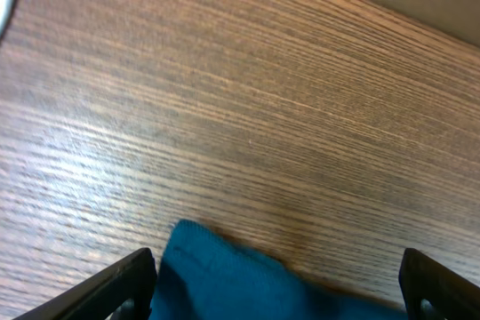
The three-part move needed to put the fingertips on the dark blue shirt at x=236, y=284 is 1.7 centimetres left, 2.4 centimetres down and 1.1 centimetres forward.
